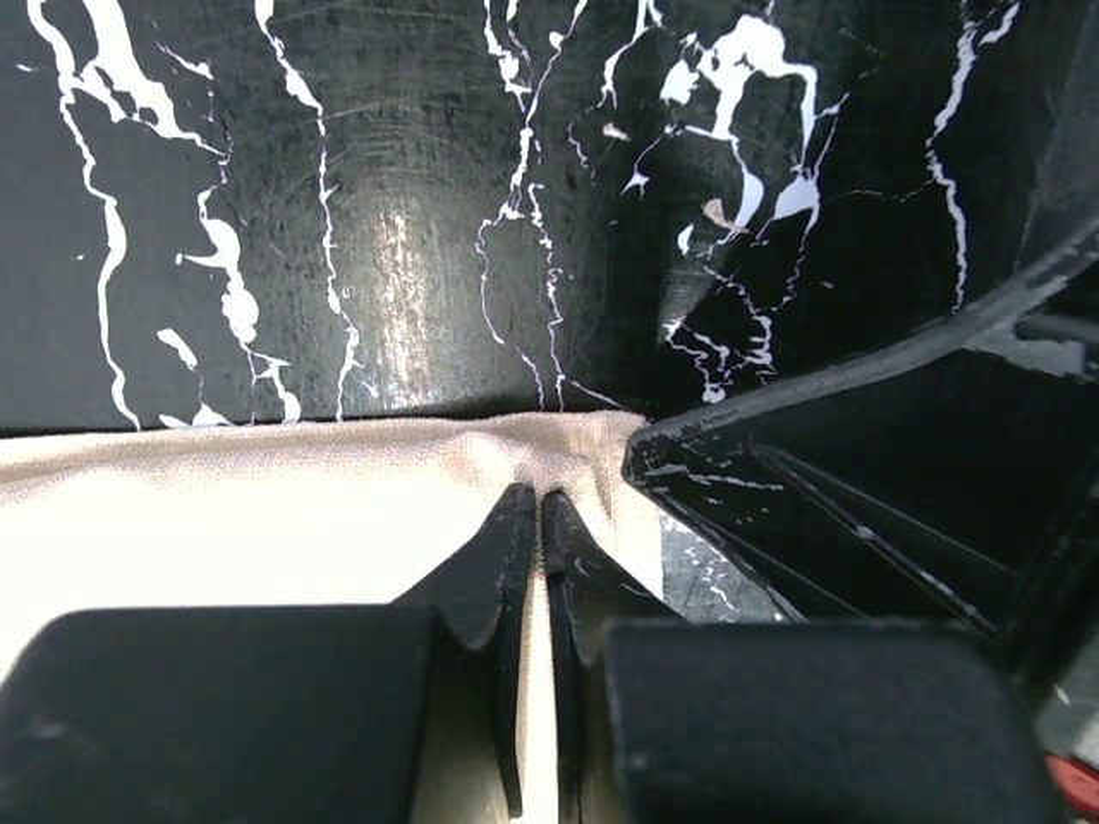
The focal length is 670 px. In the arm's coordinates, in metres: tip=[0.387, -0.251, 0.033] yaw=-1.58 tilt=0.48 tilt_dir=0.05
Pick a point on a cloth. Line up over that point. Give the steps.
Cloth: pixel (306, 514)
Going straight down, the gripper lands at: (546, 474)
Gap right in the picture: about -0.063 m
Gap up in the picture: about -0.015 m
Picture right, in the arm's axes = (cos(yaw), sin(yaw)) = (cos(-1.58), sin(-1.58)) = (-0.009, -1.000)
Picture up, in the arm's axes = (-sin(yaw), cos(yaw)) = (1.000, -0.009)
Move = gap right * picture right + gap up * picture up = -0.063 * (-0.009, -1.000) + (-0.015) * (1.000, -0.009) = (-0.014, 0.063) m
New position = tip + move = (0.387, -0.251) + (-0.014, 0.063) = (0.373, -0.188) m
Distance to move = sqrt((-0.014)^2 + 0.063^2) = 0.065 m
Already lined up (within 0.02 m)? 0.065 >= 0.02, so no
